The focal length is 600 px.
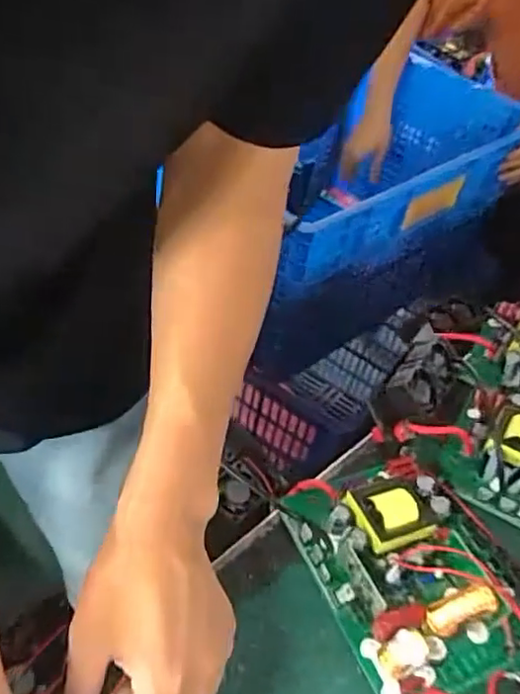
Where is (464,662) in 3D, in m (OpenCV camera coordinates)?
(0.129, 0.207, 0.383)

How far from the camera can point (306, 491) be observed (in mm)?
475

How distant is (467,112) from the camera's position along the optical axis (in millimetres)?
1153

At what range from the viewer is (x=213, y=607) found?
316 millimetres

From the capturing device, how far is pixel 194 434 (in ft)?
1.091

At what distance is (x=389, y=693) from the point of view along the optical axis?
35.7 centimetres

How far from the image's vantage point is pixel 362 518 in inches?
16.73

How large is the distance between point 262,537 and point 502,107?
96.8cm

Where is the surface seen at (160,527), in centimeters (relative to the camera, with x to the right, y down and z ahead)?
(-5.5, 10.0, 31.4)

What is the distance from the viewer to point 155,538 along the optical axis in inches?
12.20

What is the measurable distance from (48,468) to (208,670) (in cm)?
29.9

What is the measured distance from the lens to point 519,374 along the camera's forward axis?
57.4 cm

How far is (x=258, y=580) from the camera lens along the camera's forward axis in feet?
1.347

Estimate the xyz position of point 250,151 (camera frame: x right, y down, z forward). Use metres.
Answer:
(-0.008, -0.107, 0.356)

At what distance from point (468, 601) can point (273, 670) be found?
0.128m

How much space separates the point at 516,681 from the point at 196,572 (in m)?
0.220
